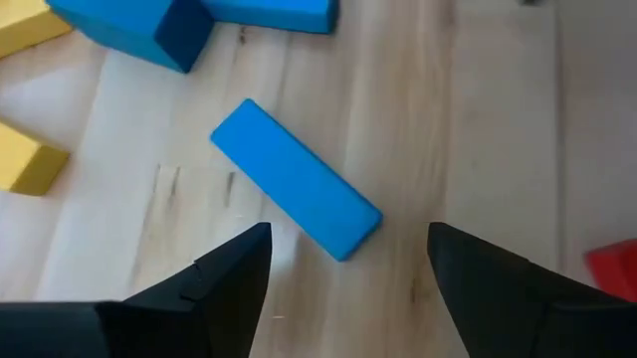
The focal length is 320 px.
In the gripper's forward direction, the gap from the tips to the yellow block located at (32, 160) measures four centimetres.
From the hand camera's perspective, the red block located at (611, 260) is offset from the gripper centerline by one centimetre down.
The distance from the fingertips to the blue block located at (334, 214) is two centimetres.
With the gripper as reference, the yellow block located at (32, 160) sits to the left.
